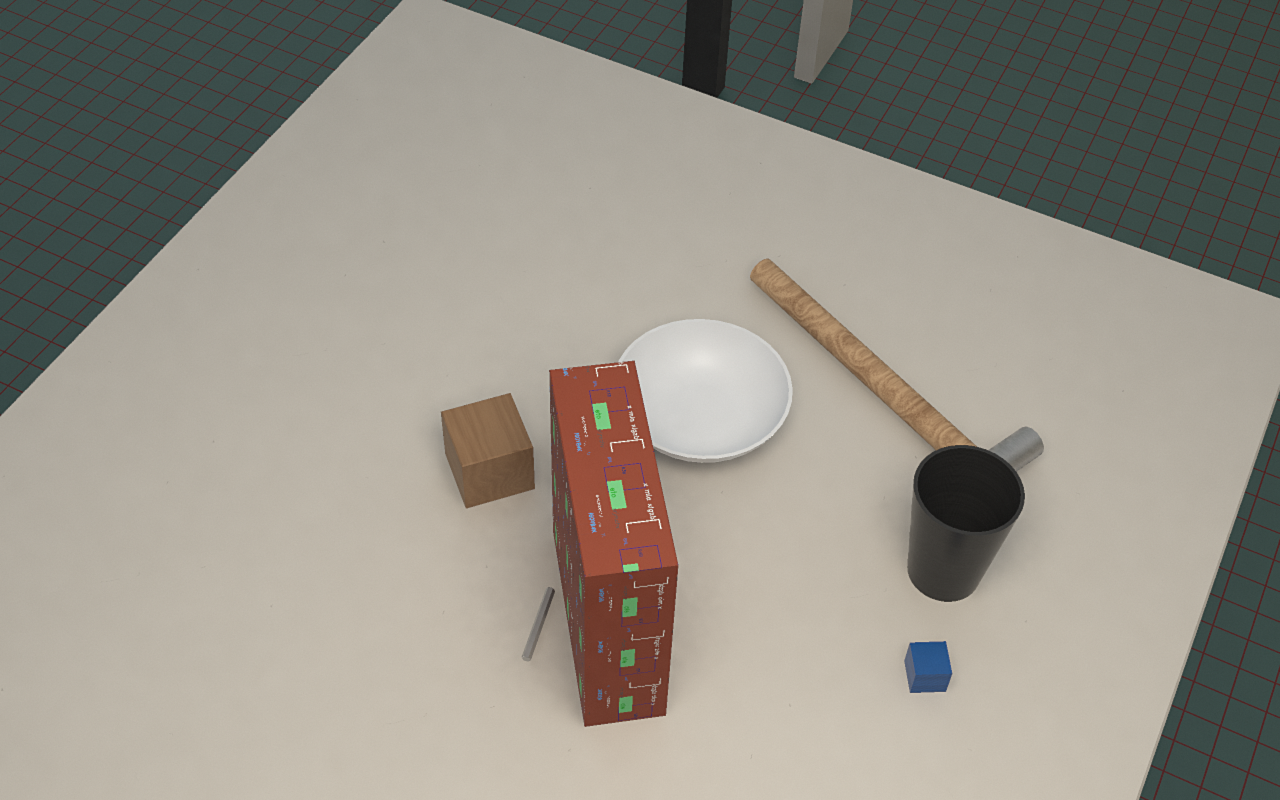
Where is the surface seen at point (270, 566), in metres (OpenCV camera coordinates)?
(-0.284, 0.128, 1.279)

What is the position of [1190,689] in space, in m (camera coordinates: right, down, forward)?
(0.717, 0.377, 2.169)

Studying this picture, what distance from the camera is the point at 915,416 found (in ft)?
4.47

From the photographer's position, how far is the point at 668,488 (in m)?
1.34

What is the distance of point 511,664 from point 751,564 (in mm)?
203

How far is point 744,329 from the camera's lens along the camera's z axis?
1.39m

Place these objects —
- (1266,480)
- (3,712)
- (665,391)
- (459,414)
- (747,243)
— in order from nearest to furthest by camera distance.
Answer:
(3,712) → (459,414) → (665,391) → (747,243) → (1266,480)

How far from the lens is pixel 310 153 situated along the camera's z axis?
5.138 feet

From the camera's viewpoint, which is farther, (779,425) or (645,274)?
(645,274)

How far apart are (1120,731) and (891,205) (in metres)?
0.55

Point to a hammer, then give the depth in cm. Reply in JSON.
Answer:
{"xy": [881, 373], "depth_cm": 138.4}

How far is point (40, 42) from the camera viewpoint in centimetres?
290.9

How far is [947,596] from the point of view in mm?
1268

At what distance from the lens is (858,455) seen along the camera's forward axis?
1.36m

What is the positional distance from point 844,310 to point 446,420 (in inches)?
14.94

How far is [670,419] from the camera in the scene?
1374 millimetres

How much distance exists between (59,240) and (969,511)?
1.81 m

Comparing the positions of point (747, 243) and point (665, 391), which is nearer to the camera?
point (665, 391)

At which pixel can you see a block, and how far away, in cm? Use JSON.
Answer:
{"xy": [928, 667], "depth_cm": 120.9}
